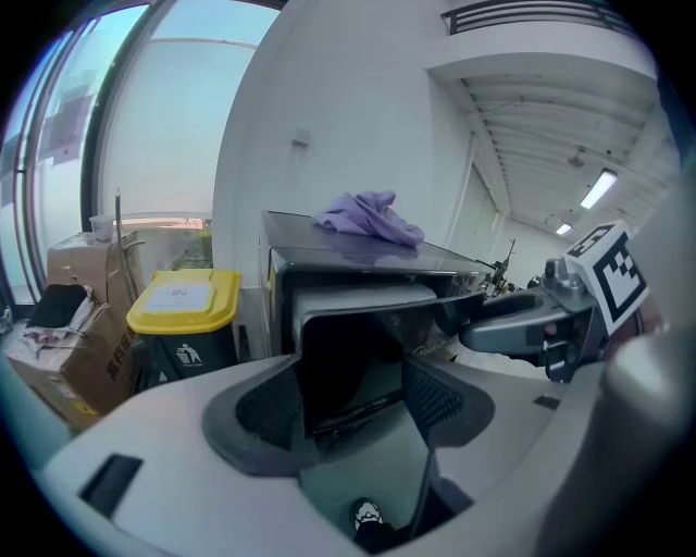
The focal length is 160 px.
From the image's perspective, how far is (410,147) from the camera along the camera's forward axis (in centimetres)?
103.5

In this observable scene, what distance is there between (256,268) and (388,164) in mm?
1081

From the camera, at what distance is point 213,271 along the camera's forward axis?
586 millimetres

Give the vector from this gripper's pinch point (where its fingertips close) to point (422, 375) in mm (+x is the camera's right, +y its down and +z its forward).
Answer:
(27, -4, -40)

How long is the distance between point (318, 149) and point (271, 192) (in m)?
0.336

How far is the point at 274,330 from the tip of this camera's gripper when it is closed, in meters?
0.064

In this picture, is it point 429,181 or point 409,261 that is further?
point 429,181

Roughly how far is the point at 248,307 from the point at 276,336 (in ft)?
2.415

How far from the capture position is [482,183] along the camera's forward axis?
2442mm

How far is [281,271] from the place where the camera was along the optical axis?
0.111 meters

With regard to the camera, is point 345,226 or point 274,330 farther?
point 345,226

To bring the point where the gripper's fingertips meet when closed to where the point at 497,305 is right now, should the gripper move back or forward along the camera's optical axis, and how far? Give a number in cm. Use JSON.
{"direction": "forward", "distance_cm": 5.0}

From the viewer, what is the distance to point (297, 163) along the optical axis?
27.69 inches

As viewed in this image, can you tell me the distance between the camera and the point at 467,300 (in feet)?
0.392

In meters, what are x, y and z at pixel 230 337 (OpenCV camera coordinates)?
(-0.411, 0.207, 0.459)

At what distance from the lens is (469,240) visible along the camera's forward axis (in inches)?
114.98

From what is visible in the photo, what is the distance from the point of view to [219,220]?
60.2 cm

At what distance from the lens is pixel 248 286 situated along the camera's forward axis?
0.660 meters

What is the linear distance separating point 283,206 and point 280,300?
31.78 inches

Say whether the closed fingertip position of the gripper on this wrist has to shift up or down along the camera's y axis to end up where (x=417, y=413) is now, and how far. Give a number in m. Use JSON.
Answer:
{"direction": "down", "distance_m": 0.019}

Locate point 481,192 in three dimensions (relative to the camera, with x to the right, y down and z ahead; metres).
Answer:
(2.568, -1.684, 2.535)

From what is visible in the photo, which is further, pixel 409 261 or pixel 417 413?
pixel 409 261

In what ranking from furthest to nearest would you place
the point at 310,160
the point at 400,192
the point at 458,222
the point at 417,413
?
the point at 458,222 > the point at 400,192 > the point at 310,160 > the point at 417,413

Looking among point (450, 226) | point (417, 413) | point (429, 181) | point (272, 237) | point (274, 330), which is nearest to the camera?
point (417, 413)

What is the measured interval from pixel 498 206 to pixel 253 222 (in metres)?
5.568

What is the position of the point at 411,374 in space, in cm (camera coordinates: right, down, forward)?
(3.2, 5.3, 7.8)

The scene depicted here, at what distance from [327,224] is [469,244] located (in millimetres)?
3748
